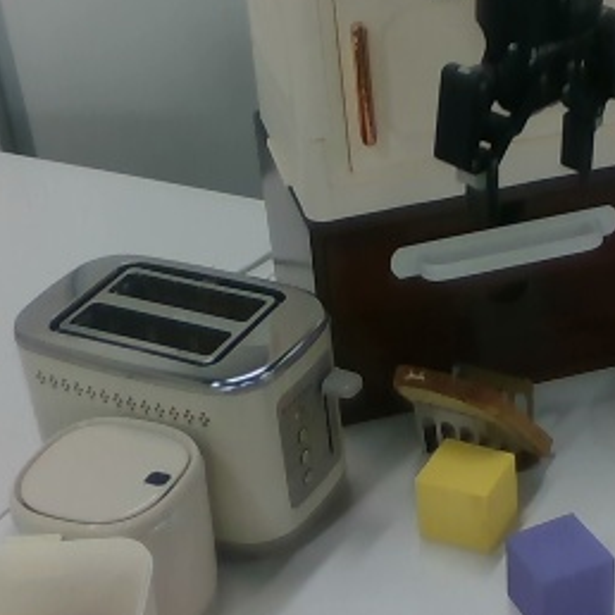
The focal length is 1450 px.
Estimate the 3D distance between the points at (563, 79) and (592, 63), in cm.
5.6
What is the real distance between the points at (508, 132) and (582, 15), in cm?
8.1
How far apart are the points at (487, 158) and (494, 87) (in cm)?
4.4
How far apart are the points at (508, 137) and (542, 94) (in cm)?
3.2
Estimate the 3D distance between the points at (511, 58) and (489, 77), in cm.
1.7
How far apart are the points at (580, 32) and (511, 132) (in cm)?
7.1
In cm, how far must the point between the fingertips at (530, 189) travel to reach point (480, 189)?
6.1
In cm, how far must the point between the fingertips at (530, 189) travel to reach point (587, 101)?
6.7
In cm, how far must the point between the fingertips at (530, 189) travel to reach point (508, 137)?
6.8
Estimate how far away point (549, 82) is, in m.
0.869
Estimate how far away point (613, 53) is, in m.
0.917
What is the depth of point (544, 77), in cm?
86.4
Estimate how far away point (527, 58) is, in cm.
86.0
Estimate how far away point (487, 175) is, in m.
0.884
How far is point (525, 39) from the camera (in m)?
0.839
